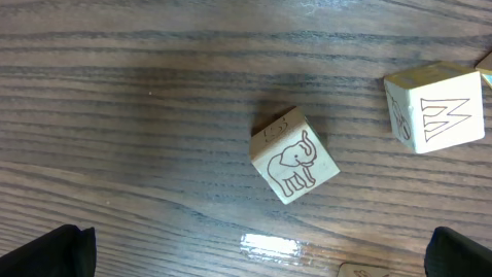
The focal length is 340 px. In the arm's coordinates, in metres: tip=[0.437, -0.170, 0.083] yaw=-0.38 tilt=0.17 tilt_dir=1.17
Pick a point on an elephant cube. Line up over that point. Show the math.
Elephant cube: pixel (293, 156)
Going straight down, the gripper lands at: (245, 155)
Gap right in the picture ≈ 0.022 m
Gap up in the picture ≈ 0.005 m
Picture right, in the arm's axes = (cos(yaw), sin(yaw)) = (cos(-0.38), sin(-0.38)) = (0.929, -0.371)
Picture up, in the arm's axes = (-sin(yaw), cos(yaw)) = (0.371, 0.929)
Move = gap right · picture right + gap up · picture up = 0.022 · (0.929, -0.371) + 0.005 · (0.371, 0.929) = (0.022, -0.004) m
Goal = tip + move = (0.437, -0.170) + (0.022, -0.004) = (0.459, -0.174) m
Distance to move = √(0.022² + (-0.004)²) = 0.022 m
Lined up to begin with (within 0.02 m)? 0.022 ≥ 0.02, so no
